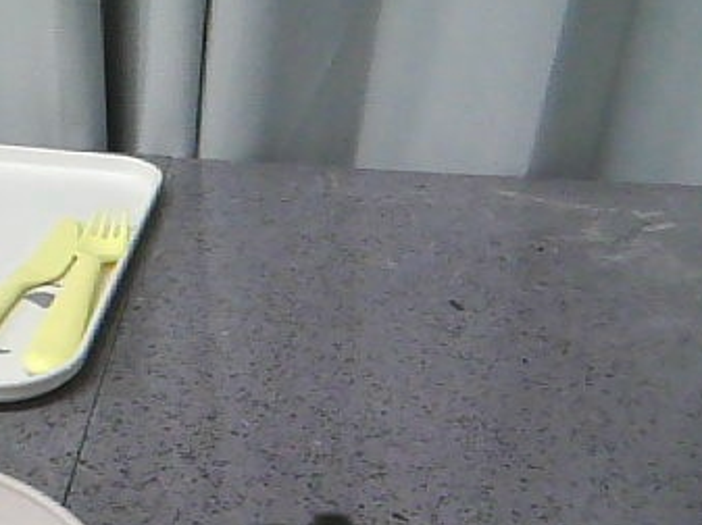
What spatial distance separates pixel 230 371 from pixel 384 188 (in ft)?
0.816

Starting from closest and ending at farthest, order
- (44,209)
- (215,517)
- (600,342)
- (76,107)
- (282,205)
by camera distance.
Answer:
(215,517) → (600,342) → (44,209) → (282,205) → (76,107)

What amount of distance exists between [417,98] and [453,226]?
4.75 inches

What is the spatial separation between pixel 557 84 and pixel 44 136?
0.345 metres

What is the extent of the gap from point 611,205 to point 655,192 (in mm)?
48

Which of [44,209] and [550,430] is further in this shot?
[44,209]

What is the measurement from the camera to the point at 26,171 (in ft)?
2.067

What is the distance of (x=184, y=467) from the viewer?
392 millimetres

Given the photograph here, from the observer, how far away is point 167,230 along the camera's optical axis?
58.3 centimetres

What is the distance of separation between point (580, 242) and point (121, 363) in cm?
29.8

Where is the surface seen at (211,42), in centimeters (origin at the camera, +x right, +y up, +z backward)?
(-9.1, 14.3, -67.3)

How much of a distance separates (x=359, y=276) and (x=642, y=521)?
0.215 meters

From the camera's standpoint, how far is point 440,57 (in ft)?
2.273

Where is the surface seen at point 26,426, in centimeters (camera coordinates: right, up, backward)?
(-13.1, -6.6, -40.6)

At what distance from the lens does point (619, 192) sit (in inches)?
27.66

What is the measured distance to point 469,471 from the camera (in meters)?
0.409

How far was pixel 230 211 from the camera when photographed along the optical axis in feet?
2.021

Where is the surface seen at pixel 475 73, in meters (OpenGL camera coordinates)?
(0.082, 0.124, -0.695)

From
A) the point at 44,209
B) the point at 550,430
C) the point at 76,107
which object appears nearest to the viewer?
the point at 550,430

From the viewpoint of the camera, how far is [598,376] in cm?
48.5

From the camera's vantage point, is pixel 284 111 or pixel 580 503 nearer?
pixel 580 503

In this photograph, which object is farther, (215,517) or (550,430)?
(550,430)

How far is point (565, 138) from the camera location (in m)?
0.727
